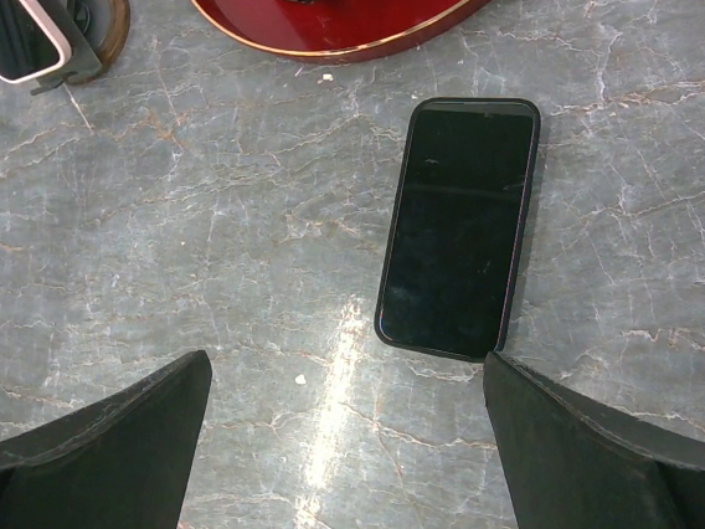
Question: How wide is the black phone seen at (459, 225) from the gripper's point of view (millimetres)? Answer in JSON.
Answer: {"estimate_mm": 74}

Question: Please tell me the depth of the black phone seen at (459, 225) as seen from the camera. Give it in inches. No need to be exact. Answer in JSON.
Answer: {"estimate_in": 11}

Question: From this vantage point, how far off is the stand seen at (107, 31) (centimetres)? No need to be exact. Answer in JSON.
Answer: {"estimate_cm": 39}

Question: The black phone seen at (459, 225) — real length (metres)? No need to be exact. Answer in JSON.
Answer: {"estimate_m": 0.15}

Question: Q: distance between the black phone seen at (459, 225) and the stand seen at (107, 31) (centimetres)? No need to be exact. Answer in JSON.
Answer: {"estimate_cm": 33}

